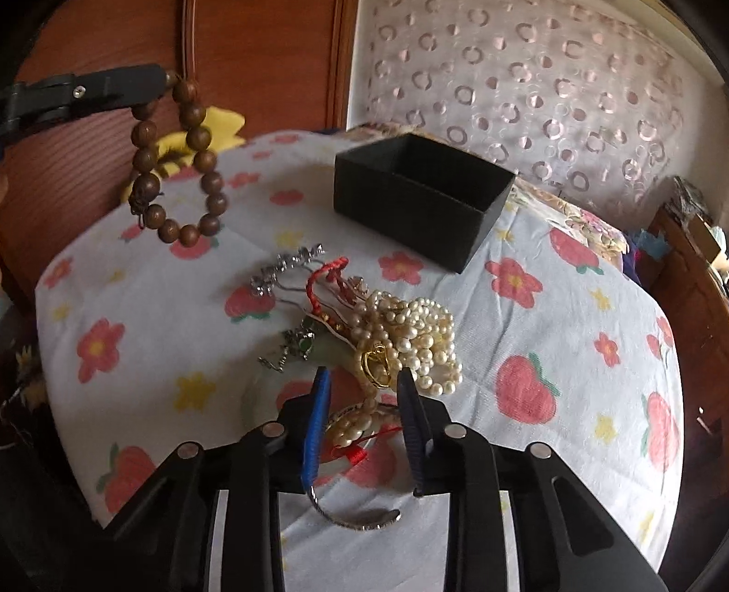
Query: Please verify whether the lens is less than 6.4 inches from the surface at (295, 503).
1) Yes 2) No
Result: 1
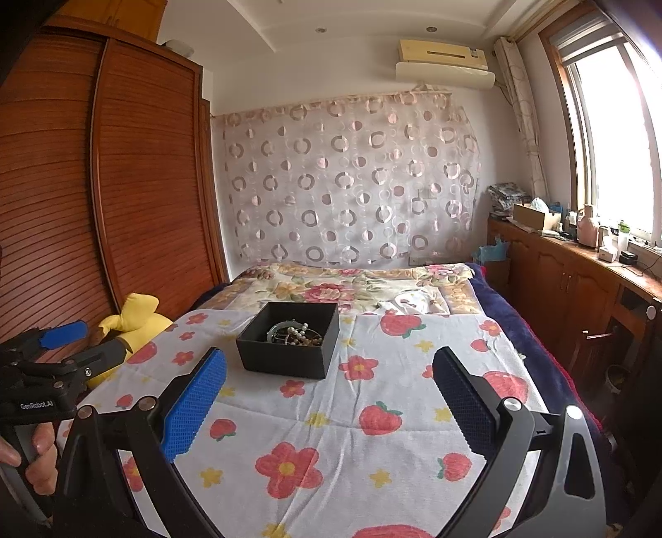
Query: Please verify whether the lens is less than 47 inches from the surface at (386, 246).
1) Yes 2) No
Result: 2
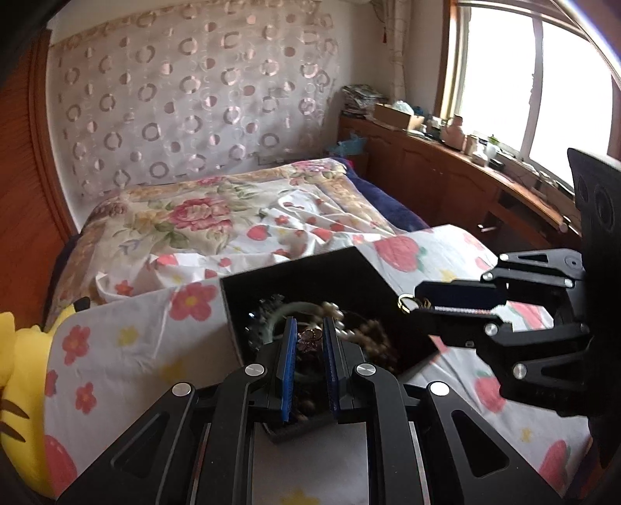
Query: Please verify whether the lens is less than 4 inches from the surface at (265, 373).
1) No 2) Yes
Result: 2
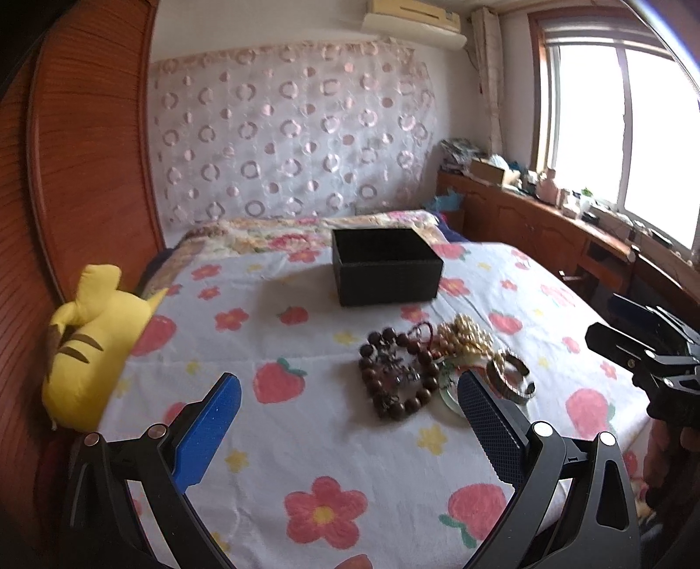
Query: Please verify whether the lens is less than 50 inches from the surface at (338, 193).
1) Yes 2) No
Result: 2
